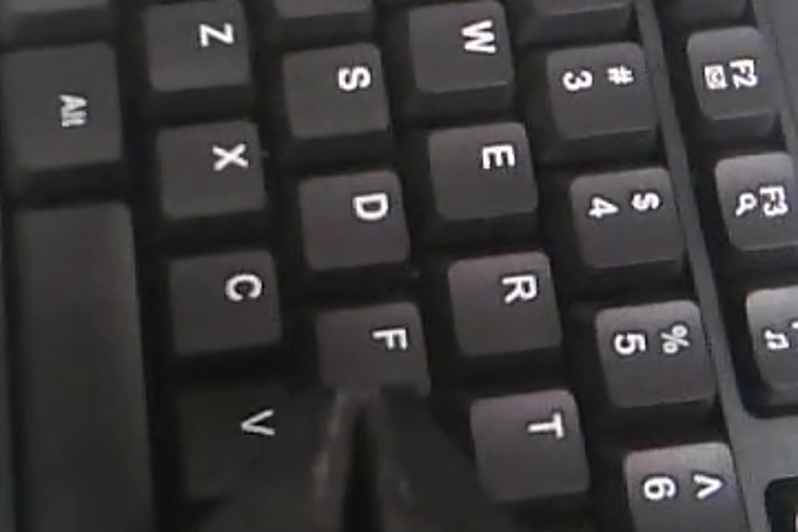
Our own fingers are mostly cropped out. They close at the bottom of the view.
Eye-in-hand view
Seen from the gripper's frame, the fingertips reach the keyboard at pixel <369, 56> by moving 3 mm right, 40 mm up and 56 mm forward.
